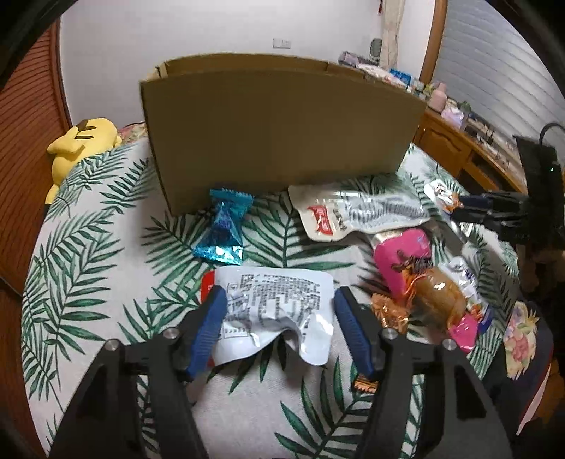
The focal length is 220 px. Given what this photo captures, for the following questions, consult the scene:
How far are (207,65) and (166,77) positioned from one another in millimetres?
242

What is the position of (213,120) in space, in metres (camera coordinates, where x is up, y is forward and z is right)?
(0.078, 0.130, -0.046)

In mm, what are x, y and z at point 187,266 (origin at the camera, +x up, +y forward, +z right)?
(-24, 152, -70)

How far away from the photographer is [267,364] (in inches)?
4.54

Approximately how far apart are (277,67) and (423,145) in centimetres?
135.4

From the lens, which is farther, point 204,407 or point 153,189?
point 153,189

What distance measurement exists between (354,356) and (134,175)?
0.936ft

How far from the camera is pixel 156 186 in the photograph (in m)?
0.209

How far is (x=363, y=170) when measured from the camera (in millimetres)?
250

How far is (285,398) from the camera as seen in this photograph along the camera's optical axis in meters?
0.102

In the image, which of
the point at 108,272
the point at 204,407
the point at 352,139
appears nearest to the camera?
the point at 204,407

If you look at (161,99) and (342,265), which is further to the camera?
(342,265)

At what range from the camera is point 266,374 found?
0.111 metres

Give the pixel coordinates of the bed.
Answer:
[88, 230]

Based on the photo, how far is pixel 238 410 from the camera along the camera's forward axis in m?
0.093

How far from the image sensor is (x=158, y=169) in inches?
5.48

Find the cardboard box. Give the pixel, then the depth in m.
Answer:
(278, 134), 0.162 m

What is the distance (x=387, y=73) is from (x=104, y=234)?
2116 millimetres

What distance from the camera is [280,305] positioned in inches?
4.37
